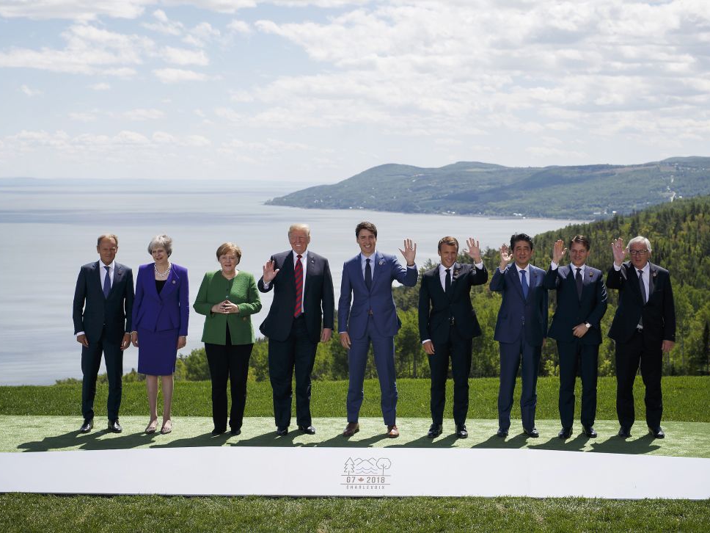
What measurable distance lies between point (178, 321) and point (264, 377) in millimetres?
62178

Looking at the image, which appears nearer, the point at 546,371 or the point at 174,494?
the point at 174,494

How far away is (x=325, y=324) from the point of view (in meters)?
8.73

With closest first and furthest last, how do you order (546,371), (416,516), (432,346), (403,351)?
(416,516)
(432,346)
(403,351)
(546,371)

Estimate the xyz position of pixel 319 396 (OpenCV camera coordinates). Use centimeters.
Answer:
(-62, 226, 1400)

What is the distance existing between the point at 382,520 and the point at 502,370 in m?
3.03

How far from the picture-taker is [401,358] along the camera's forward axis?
61.4m

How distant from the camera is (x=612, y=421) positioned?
9.91 metres

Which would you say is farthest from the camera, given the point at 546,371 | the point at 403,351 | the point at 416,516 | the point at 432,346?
the point at 546,371

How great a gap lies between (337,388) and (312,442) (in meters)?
7.18

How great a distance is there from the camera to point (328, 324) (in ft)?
28.5

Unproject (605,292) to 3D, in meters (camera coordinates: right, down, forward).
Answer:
(2.75, 0.29, 8.81)

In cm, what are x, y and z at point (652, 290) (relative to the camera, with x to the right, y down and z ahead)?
(324, 26, 873)

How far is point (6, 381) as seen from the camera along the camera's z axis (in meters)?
78.4

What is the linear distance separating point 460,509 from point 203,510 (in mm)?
2071

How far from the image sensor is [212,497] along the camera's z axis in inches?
267

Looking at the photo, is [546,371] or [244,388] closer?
[244,388]

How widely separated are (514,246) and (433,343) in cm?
135

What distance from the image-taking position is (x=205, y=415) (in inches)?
441

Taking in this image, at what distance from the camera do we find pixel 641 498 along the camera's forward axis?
21.8 feet

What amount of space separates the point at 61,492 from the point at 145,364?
7.29 feet

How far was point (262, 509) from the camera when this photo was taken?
651 centimetres

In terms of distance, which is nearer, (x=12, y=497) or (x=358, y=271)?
(x=12, y=497)
